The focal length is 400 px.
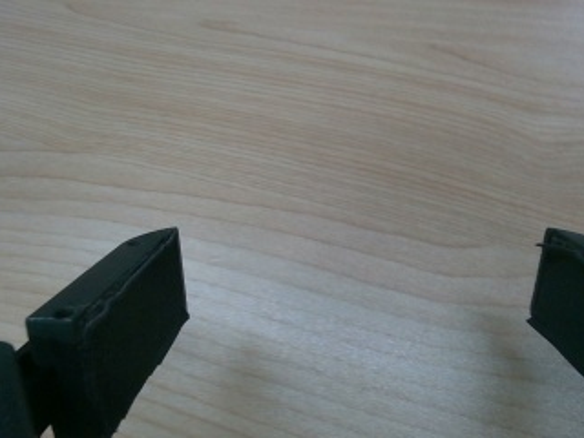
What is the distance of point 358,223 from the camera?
132 mm

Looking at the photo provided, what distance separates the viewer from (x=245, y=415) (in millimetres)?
108

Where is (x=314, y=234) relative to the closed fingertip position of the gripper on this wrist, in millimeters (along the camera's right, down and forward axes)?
(-10, -1, 21)

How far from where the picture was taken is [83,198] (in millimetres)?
157

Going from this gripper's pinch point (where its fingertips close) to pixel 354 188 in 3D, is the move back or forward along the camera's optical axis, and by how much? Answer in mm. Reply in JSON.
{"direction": "forward", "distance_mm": 28}

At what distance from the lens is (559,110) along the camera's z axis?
0.142m

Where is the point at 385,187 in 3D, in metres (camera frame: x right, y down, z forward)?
(0.033, -0.011, 0.137)

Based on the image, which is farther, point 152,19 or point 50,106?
point 152,19

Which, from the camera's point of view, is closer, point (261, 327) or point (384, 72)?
point (261, 327)

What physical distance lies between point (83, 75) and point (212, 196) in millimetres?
106

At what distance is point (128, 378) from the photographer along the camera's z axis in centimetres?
7.1

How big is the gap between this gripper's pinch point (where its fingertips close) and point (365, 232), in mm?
20

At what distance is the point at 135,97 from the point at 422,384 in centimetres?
16.5

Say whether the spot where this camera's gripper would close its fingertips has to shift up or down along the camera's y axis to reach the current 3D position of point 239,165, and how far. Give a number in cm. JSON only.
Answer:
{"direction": "up", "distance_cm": 2.7}

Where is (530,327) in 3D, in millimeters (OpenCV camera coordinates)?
(67, 31, 106)

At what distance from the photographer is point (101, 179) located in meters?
0.161

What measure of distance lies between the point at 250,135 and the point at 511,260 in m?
0.105

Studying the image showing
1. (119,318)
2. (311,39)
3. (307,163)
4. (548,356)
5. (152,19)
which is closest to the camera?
(119,318)

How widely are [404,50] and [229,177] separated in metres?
0.097

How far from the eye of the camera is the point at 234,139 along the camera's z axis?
0.526ft

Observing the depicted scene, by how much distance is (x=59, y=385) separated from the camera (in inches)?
2.44

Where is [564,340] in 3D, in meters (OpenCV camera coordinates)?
(0.056, 0.025, 0.077)

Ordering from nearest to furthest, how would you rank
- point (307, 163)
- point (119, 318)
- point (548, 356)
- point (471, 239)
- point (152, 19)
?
point (119, 318) < point (548, 356) < point (471, 239) < point (307, 163) < point (152, 19)

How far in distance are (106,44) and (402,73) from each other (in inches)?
5.92

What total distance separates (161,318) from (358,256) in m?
0.065

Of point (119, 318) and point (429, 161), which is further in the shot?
point (429, 161)

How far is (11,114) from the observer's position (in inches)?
7.54
